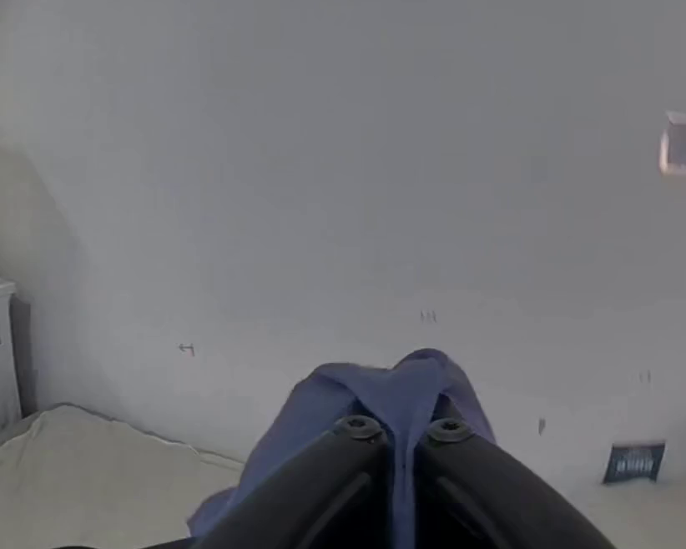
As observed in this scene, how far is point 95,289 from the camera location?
1.331 m

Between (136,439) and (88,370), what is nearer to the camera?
(136,439)

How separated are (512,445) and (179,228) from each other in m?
1.056

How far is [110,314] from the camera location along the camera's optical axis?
4.371 feet

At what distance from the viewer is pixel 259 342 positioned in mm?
1249

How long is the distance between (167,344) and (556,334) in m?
1.043

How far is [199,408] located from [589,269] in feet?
3.662

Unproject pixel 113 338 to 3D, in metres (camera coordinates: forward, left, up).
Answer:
(1.344, 0.691, -0.211)

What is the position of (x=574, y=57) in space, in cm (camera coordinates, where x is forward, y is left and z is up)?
(97.9, -56.3, 52.3)

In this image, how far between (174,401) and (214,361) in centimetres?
20.0

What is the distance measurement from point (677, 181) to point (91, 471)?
1.633 metres

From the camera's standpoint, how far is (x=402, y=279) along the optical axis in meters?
1.153

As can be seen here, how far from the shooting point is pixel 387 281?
3.806ft

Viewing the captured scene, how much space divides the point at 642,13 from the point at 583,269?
69.5 cm

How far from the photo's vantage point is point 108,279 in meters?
1.314

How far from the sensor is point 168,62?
1.164m

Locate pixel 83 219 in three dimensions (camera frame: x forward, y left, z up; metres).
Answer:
(1.303, 0.784, 0.134)

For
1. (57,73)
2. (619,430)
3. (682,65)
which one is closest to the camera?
(682,65)

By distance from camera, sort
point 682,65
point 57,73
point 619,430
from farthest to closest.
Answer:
point 57,73, point 619,430, point 682,65

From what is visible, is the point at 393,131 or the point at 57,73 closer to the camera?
the point at 393,131

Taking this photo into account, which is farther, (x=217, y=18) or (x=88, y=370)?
(x=88, y=370)

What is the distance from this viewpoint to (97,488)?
0.980 m

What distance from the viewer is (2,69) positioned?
1.292m
